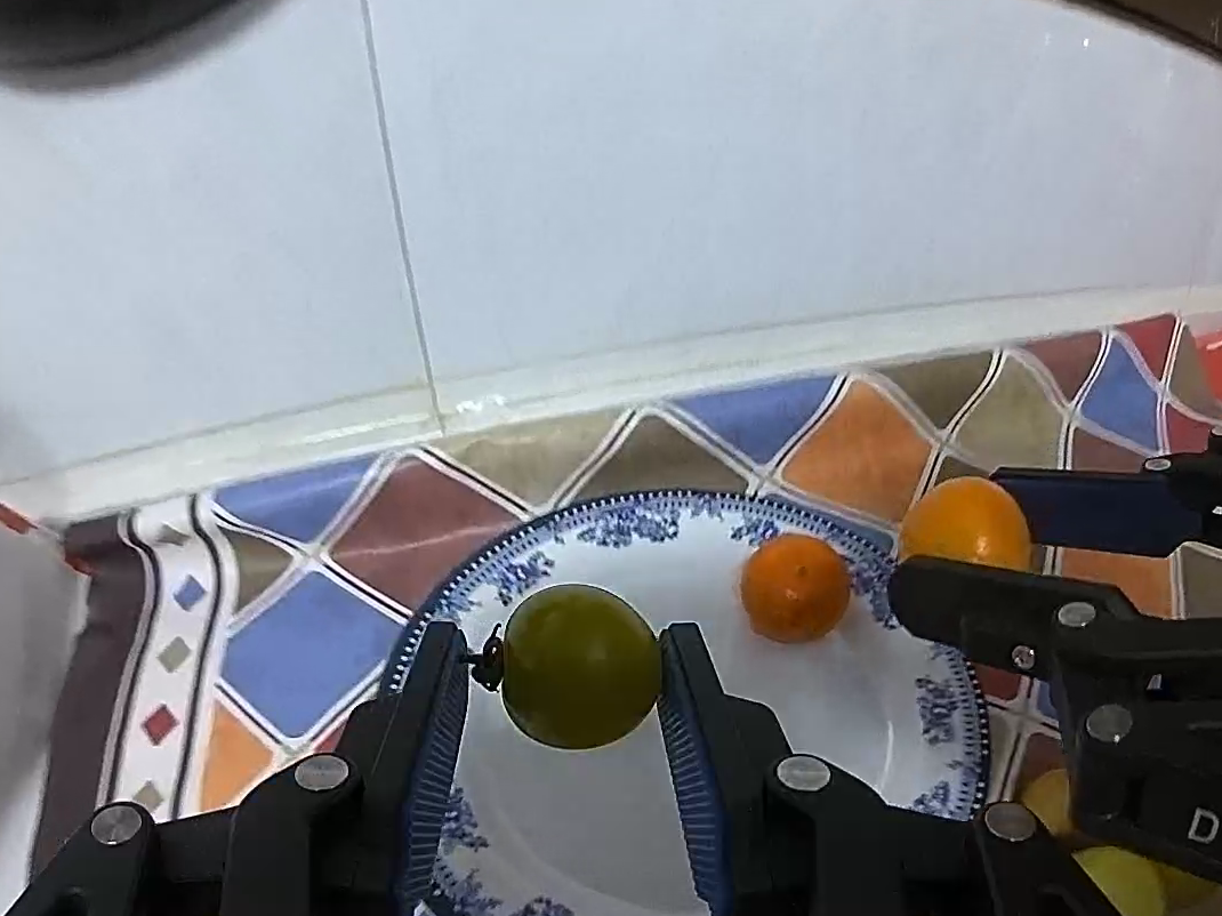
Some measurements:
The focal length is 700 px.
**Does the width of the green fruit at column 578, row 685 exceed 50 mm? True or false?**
False

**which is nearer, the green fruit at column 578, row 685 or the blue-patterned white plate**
The green fruit is in front.

